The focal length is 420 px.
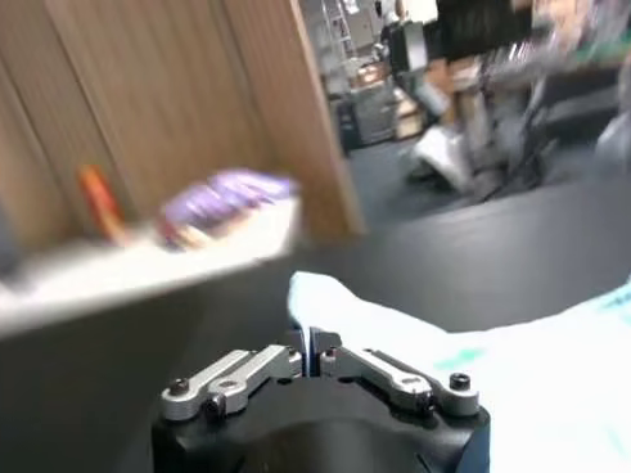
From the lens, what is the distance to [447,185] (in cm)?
335.6

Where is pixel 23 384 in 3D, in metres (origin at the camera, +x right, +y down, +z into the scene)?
(-0.339, 0.172, 0.465)

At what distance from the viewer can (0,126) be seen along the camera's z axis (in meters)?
1.449

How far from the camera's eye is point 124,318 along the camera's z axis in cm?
57.1

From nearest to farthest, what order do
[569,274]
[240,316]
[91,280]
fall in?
1. [569,274]
2. [240,316]
3. [91,280]

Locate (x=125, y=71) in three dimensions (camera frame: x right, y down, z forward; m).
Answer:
(-0.575, -0.498, 1.237)

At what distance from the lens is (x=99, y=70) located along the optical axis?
1.217 m

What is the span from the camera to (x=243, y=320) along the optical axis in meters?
0.470

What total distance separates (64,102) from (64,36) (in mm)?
257

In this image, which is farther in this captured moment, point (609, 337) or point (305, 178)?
point (305, 178)

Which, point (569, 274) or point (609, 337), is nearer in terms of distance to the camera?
point (609, 337)

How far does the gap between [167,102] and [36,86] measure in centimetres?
55.5

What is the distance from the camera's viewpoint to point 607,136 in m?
2.654

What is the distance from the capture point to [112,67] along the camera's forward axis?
1224 mm

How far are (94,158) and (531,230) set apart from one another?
1.288 m

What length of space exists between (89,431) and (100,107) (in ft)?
3.765

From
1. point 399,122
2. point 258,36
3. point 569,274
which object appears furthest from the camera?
point 399,122

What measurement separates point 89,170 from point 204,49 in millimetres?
499

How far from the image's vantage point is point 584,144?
3392 mm

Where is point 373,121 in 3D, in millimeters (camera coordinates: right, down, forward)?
(811, -1631, 6067)

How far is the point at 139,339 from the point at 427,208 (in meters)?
2.756

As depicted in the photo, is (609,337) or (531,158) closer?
(609,337)

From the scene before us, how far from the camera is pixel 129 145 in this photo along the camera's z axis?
51.10 inches
